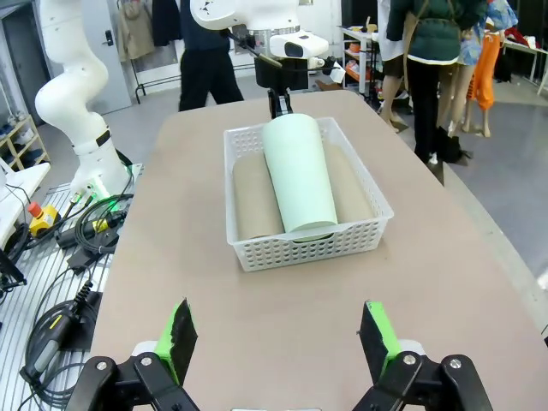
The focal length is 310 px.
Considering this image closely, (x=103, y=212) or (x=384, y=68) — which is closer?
(x=103, y=212)

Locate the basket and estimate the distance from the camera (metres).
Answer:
[300,247], 0.392 metres

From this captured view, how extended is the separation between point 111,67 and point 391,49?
3.164 meters

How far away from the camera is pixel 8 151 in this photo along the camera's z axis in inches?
86.40

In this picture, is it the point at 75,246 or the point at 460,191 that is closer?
the point at 75,246

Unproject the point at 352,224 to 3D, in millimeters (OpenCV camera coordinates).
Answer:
(94, 10, 373)

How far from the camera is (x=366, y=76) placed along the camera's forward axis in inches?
103.96

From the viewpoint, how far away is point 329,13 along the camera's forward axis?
3.225 m

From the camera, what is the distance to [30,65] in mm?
3406

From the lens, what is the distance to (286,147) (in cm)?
38.5

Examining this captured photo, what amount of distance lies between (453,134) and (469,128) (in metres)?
0.551

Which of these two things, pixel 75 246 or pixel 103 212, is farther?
pixel 103 212

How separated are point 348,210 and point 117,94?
395.5 cm

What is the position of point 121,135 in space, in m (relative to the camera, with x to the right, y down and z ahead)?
(-1.586, -0.837, 2.877)

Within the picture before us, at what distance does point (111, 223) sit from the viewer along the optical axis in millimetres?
729

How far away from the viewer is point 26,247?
664 mm

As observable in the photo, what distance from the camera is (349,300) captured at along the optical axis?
37.4cm

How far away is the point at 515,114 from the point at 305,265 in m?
3.729
